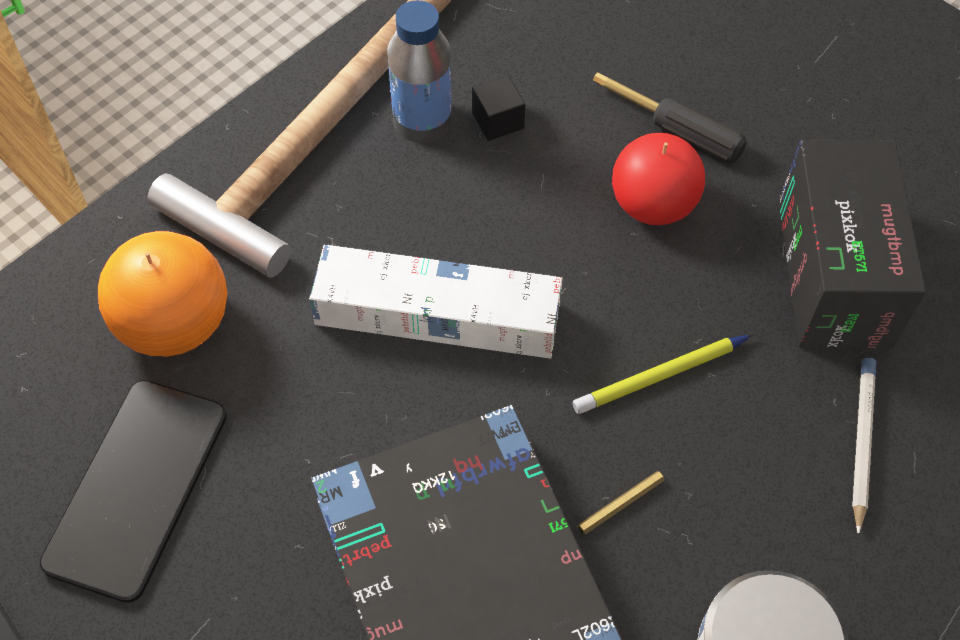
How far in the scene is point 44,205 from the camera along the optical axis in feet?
6.742

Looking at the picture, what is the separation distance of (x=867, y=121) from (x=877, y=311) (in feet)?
0.688

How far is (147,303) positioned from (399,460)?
19.0 cm

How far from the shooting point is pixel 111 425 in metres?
0.844

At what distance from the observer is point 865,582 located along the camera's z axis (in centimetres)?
80.0

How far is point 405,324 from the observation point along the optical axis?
870mm

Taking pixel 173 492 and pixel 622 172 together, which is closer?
pixel 173 492

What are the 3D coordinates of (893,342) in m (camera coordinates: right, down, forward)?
(0.284, 0.015, 0.877)

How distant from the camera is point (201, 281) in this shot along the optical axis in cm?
83.3

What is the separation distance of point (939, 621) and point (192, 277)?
1.697 feet

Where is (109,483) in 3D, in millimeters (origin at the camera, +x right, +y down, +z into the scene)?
(-238, 105, 823)

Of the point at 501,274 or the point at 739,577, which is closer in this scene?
the point at 739,577

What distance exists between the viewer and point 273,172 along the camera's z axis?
93.1cm

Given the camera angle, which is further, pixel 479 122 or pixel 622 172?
pixel 479 122

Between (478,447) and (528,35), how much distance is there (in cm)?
38.2

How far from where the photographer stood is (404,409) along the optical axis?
2.820 ft

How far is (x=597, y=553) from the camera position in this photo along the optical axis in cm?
80.9

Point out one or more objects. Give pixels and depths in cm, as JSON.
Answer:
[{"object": "bottle", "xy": [420, 74], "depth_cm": 90.7}, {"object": "phone", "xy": [134, 491], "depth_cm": 82.0}]
